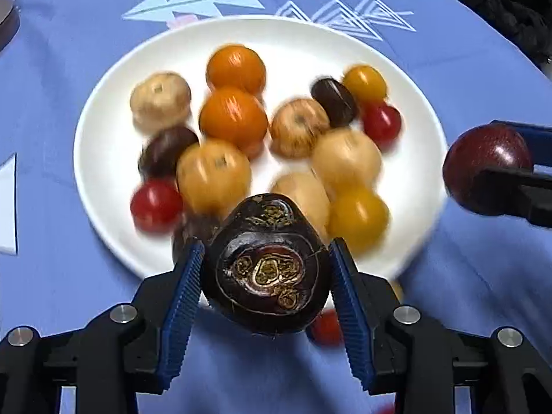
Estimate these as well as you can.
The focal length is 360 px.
[request] Which way, rightward or leftward in the camera's view, must the dark brown fruit @ column 483, row 147 be slid to knock into the dark wrinkled fruit @ column 266, row 262?
[reply] leftward
[request] Which is safer from a crop that removes the bottom part of the photo, the dark brown fruit @ column 483, row 147 or the dark wrinkled fruit @ column 266, row 262?
[reply] the dark brown fruit
[request] From the camera's view, a person staring at the dark wrinkled fruit @ column 266, row 262 hears 'look at the dark brown fruit @ column 483, row 147'. Which way do they turn, left or right?
[reply] right
